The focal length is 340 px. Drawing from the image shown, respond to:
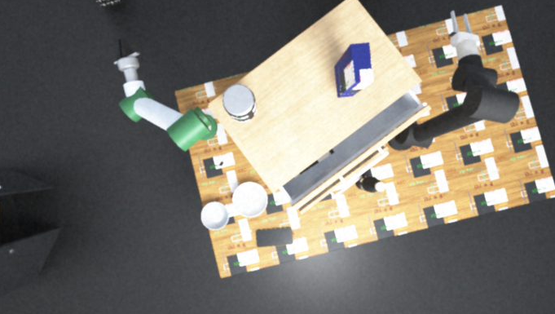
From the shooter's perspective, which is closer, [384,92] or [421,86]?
[384,92]

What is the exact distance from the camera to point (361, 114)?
839 millimetres

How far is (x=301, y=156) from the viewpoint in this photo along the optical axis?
32.85 inches

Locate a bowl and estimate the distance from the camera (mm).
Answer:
(249,199), 1436 mm

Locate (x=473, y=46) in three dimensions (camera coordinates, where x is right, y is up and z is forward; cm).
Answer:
(59.7, 33.8, 107.7)

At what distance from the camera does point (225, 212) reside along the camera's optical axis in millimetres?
1424

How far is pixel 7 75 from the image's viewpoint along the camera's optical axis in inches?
81.75

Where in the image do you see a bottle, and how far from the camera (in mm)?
[369, 184], 1287 mm

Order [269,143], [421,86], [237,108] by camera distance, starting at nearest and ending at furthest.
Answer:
[237,108] → [269,143] → [421,86]

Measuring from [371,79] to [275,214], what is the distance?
88.3 cm

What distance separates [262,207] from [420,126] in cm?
67.0

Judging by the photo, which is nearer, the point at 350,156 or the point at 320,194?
the point at 350,156

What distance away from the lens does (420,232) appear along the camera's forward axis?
214.7cm

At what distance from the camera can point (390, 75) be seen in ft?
2.763

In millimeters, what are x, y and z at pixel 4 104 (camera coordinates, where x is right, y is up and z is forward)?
(-1761, 335, 2075)

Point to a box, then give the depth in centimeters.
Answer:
(354, 70), 67.4 centimeters

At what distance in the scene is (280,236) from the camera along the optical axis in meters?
1.434

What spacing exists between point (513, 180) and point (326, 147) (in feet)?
3.483

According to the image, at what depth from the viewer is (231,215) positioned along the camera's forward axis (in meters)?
1.437

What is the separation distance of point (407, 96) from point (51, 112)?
2140 millimetres
